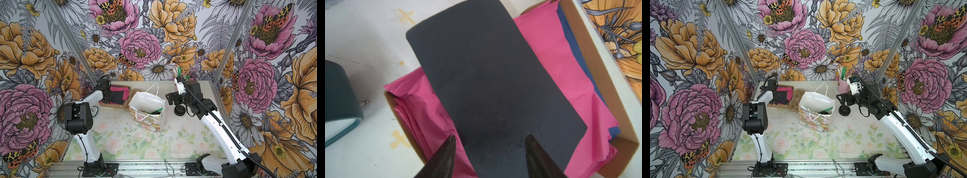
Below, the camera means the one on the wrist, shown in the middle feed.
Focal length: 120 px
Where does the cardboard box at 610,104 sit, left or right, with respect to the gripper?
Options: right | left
right

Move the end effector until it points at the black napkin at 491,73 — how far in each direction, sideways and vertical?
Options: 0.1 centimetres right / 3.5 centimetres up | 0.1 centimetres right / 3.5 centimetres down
0.1 centimetres right / 3.5 centimetres up

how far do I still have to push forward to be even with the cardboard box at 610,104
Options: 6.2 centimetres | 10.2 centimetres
6.2 centimetres

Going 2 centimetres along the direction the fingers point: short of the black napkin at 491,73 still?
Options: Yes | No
Yes

